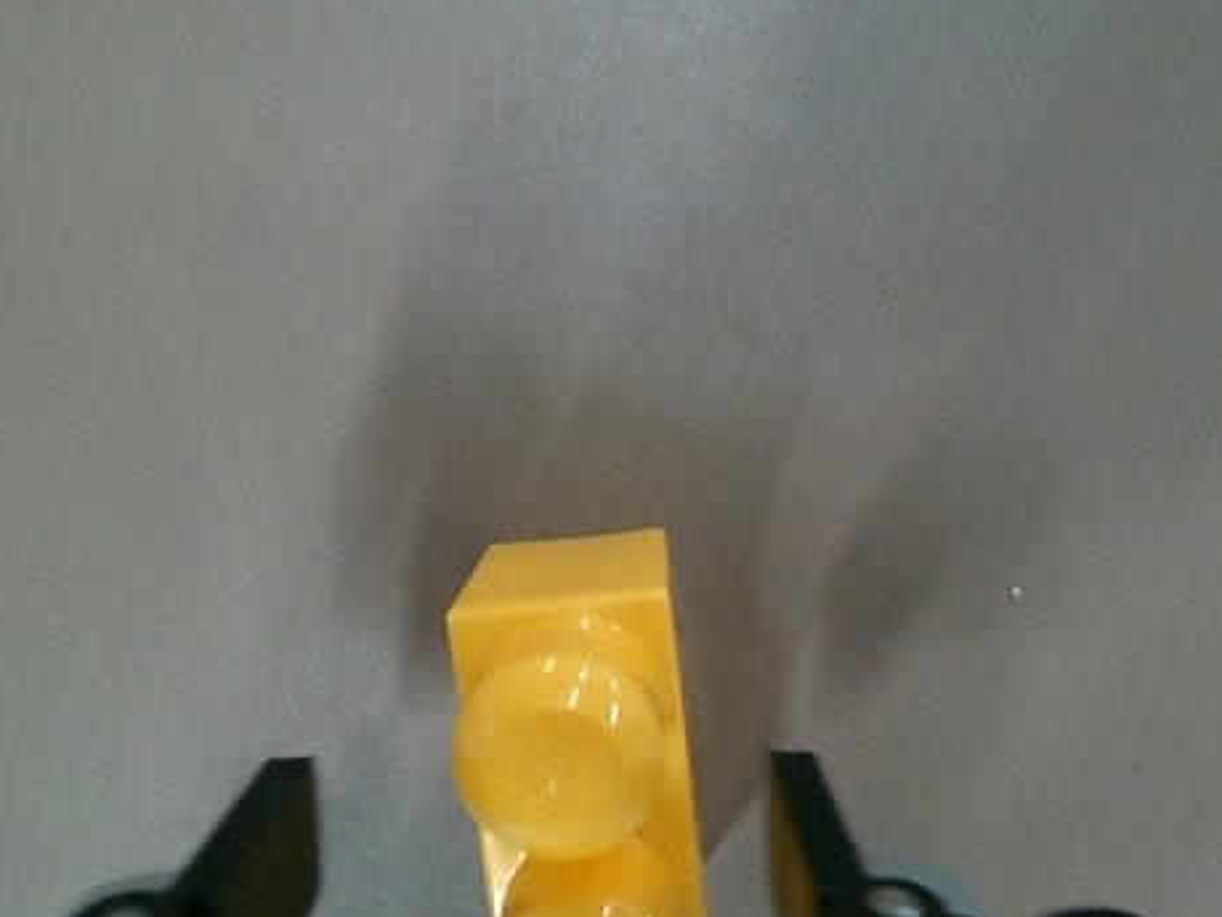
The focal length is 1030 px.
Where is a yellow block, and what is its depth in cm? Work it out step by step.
Position in the image: (561, 633)
Edge pixels: (465, 802), (690, 777)
Span in the image = sqrt((690 - 465)**2 + (802 - 777)**2) = 226 px
Physical span ~ 2.9 cm
Depth = focal length * physical span / span in the image = 1030 * 2.9 / 226 = 13.2 cm
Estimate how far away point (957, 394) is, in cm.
16.8
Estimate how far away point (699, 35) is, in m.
0.164
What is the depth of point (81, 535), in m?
0.176
